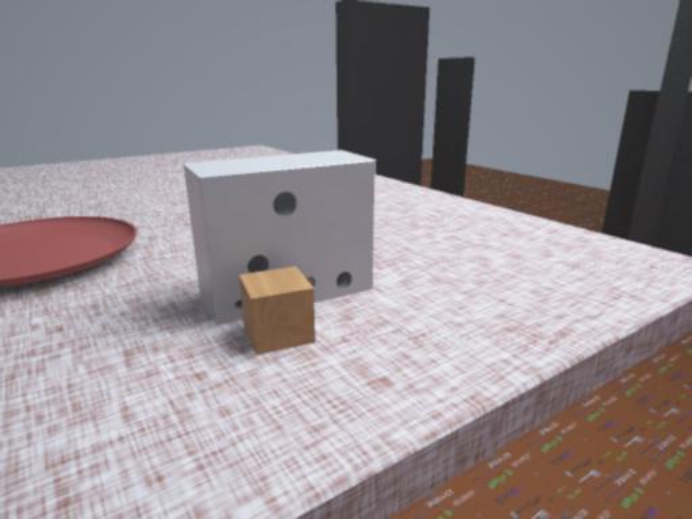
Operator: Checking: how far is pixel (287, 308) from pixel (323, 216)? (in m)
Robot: 0.066 metres
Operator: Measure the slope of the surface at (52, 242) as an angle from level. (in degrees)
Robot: 0 degrees
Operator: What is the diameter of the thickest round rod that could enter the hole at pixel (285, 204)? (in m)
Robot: 0.014 metres
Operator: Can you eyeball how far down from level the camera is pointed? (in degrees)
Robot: 21 degrees
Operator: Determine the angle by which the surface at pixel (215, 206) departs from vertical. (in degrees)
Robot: 0 degrees
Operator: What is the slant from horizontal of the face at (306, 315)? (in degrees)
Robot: 90 degrees
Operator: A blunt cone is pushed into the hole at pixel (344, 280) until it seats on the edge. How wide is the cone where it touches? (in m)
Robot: 0.011 metres
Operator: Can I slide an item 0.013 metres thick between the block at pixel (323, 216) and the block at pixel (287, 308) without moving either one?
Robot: No
